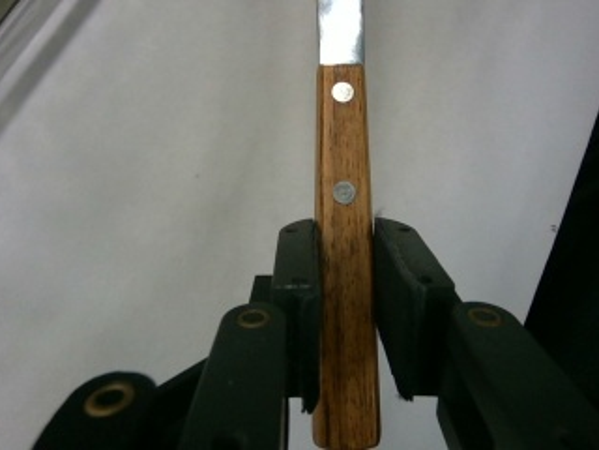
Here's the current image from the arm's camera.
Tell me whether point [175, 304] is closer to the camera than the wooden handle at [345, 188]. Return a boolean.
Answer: false
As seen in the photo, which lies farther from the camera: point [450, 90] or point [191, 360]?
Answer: point [450, 90]
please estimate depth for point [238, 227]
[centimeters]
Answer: 15.9 cm
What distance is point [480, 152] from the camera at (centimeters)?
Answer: 17.3 cm
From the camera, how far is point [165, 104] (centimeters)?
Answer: 16.7 cm
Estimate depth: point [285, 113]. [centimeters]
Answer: 17.0 cm
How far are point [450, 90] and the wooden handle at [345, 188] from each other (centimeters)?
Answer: 11.7 cm
